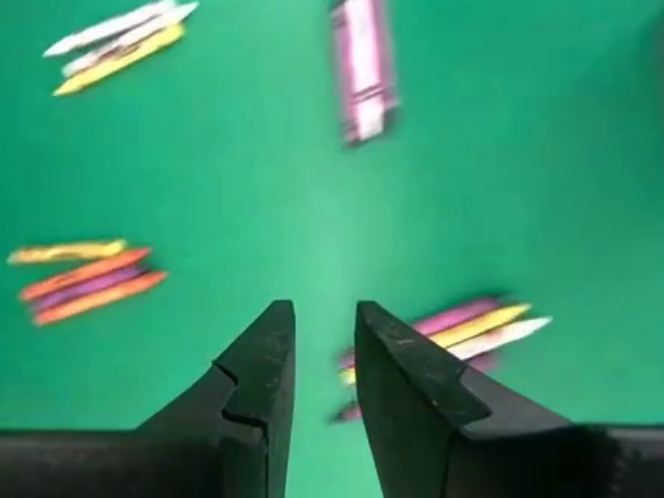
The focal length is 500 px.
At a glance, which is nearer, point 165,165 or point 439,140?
point 439,140

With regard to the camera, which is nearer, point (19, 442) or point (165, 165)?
point (19, 442)

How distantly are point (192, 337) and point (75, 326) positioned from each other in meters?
0.084

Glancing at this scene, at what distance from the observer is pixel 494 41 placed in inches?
10.51

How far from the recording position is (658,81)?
252mm

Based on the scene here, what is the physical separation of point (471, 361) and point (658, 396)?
0.083 meters

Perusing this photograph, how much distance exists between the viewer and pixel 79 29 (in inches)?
12.51

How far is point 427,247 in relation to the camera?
268 mm

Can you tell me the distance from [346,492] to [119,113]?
0.265 metres

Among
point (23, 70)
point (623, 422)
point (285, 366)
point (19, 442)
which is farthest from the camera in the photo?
point (23, 70)

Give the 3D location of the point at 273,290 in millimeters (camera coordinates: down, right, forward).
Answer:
(23, -34, 282)

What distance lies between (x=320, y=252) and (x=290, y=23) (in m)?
0.136

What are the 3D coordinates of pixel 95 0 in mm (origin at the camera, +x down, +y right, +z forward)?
(-168, -160, 317)

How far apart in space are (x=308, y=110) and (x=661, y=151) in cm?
17.7

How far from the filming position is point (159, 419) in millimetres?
59

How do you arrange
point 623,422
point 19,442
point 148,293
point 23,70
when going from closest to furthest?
point 19,442, point 623,422, point 148,293, point 23,70

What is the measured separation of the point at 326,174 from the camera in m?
0.280

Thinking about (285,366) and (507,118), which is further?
(507,118)

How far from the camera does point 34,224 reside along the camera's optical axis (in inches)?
12.47

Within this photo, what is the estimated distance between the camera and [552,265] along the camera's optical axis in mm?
256

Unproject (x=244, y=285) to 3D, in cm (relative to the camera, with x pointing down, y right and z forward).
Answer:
(2.1, -5.1, 28.6)

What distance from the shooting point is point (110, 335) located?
0.986 ft

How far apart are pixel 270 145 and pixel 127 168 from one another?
0.097 metres
